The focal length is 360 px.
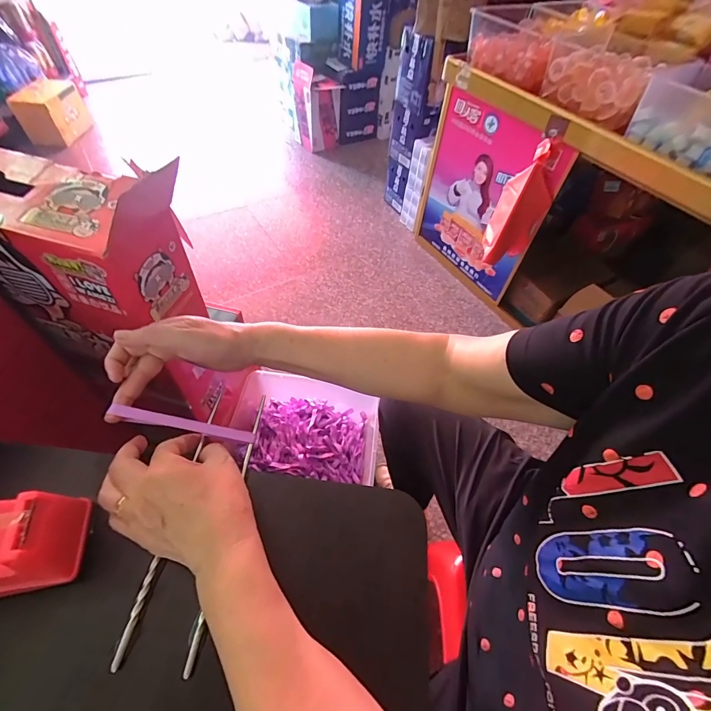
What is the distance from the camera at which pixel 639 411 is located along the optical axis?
219mm

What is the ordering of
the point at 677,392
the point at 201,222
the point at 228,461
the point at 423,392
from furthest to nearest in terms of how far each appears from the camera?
1. the point at 201,222
2. the point at 423,392
3. the point at 228,461
4. the point at 677,392

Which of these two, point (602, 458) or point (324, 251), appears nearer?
point (602, 458)

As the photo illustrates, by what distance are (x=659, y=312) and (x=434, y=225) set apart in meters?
1.732

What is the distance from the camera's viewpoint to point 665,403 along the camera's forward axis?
0.680ft

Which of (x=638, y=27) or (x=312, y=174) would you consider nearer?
(x=638, y=27)

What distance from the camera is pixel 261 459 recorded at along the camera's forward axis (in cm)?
74.0

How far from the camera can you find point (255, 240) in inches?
73.72

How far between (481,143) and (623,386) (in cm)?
147.0

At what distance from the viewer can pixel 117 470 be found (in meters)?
0.298

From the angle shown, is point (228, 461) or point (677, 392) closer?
point (677, 392)

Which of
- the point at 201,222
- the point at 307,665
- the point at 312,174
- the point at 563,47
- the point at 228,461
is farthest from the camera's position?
the point at 312,174

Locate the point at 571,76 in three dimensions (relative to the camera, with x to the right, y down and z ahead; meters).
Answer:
(0.672, -0.865, 1.116)

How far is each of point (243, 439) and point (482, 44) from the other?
1.736 m

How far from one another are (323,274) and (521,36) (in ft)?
3.866

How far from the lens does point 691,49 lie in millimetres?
1104

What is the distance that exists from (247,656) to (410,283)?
161.6cm

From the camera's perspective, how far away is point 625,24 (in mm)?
1265

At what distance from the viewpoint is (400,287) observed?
1.693m

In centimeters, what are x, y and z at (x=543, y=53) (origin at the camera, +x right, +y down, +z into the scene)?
(61.9, -99.3, 118.3)

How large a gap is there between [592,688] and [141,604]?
306mm

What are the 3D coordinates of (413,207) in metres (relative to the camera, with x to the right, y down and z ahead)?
(0.309, -0.792, 1.931)

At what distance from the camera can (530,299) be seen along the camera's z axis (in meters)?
1.566
